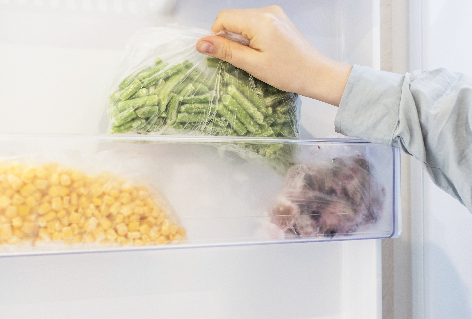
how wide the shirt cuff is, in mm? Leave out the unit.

69

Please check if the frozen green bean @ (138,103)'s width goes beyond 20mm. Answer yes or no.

no

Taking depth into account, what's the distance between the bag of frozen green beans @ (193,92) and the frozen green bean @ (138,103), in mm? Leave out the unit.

55

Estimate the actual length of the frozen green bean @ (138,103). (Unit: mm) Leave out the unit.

41

